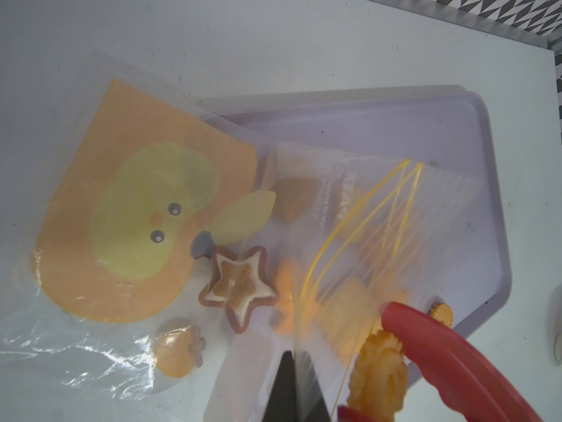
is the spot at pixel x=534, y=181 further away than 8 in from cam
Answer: Yes
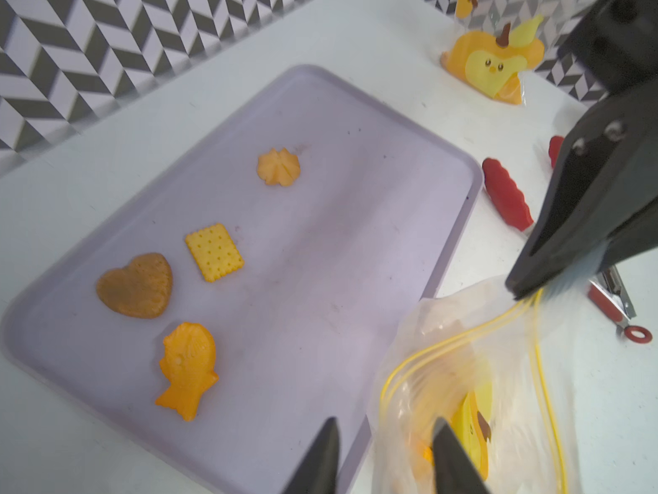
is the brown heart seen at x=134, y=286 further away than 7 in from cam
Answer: Yes
